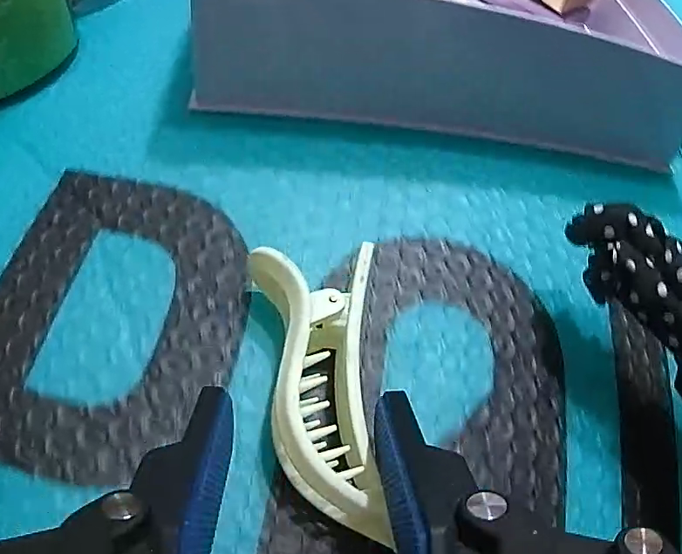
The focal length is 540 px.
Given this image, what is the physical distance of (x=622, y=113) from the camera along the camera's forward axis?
0.640ft

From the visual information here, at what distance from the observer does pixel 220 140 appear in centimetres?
18.8

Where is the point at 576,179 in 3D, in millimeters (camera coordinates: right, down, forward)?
(99, -40, 205)

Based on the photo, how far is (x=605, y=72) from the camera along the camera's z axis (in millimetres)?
179

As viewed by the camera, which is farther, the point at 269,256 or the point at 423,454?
the point at 269,256

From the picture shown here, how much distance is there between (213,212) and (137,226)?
0.025 metres

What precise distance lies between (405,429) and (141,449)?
6.8 cm

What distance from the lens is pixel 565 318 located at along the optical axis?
0.546 ft

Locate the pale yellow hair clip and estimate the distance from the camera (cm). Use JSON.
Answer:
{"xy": [318, 374], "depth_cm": 13.4}

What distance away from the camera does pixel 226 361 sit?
5.60 inches

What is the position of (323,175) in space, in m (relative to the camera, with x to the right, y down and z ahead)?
(-0.006, -0.035, 0.184)

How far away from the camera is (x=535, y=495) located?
0.436 feet

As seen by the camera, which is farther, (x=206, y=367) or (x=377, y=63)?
(x=377, y=63)

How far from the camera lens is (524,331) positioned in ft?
0.530

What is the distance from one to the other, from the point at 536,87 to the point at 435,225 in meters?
0.071

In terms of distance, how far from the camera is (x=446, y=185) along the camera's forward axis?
19.0 cm

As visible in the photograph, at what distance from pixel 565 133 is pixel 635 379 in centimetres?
10.5

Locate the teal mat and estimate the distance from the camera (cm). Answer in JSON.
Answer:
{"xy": [144, 130], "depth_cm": 18.6}
